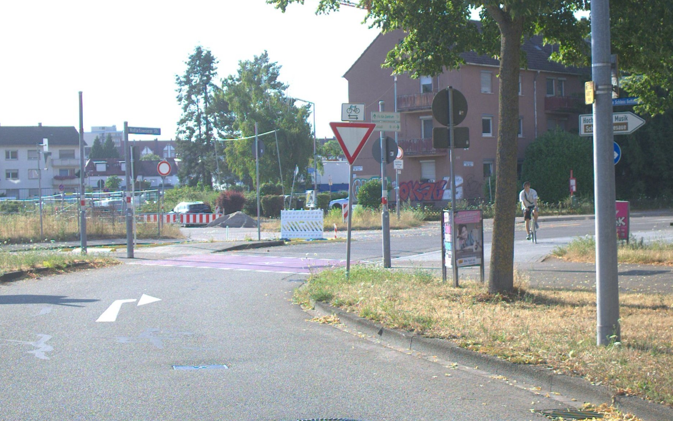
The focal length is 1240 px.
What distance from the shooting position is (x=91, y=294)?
20587mm

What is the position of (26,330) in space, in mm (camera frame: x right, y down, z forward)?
(-3677, 1411, 14729)

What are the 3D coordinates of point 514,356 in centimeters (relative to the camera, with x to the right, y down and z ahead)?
(153, 124, 1070)

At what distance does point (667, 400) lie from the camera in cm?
833

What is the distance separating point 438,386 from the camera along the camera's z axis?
1004 cm

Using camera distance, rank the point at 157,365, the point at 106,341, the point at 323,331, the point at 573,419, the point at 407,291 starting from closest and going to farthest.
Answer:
the point at 573,419 → the point at 157,365 → the point at 106,341 → the point at 323,331 → the point at 407,291

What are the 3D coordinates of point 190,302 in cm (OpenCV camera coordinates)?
(-221, 137, 1871)

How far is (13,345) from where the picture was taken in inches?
523

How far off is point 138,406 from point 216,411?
2.09ft

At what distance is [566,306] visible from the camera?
15.8 metres

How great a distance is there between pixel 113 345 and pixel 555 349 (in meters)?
4.80

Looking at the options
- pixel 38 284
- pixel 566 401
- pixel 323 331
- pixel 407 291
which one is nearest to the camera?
pixel 566 401

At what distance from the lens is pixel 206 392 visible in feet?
32.0

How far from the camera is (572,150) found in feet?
251

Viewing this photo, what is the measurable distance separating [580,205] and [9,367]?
187 feet

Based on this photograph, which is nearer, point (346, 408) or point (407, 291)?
point (346, 408)

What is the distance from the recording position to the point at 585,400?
29.9 ft

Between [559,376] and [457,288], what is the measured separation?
952 centimetres

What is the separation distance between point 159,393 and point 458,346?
10.4 ft

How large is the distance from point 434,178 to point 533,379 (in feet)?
226

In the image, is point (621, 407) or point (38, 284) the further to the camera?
point (38, 284)

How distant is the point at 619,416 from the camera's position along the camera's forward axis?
8.50 metres

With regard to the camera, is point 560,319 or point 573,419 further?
point 560,319
